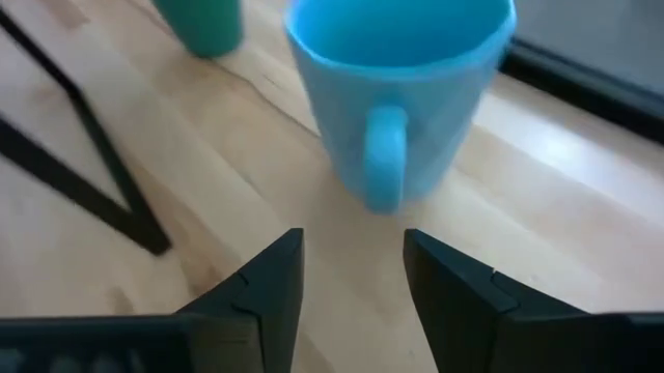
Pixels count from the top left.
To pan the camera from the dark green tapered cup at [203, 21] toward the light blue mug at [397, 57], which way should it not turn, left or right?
left
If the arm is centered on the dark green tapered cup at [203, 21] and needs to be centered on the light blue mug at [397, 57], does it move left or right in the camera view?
right
